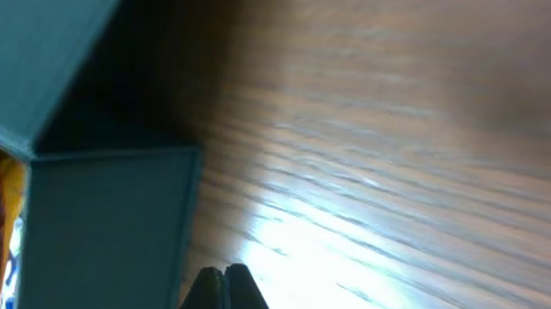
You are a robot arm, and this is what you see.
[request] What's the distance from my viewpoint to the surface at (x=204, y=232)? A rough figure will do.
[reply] roughly 7 inches
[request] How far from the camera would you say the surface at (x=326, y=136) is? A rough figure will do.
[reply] roughly 6 inches
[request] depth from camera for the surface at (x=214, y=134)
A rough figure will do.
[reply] roughly 7 inches
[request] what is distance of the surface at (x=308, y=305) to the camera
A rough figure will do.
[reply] roughly 6 inches
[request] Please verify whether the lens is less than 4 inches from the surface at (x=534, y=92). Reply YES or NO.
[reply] NO
